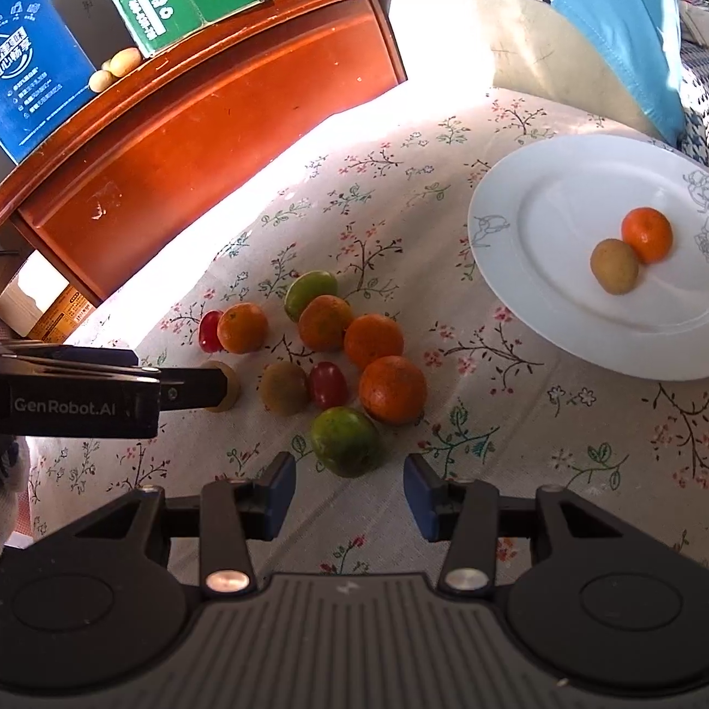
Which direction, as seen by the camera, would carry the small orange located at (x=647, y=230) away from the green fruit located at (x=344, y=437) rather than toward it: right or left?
Right

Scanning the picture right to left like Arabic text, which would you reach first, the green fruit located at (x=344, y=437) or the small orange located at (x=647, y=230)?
The small orange

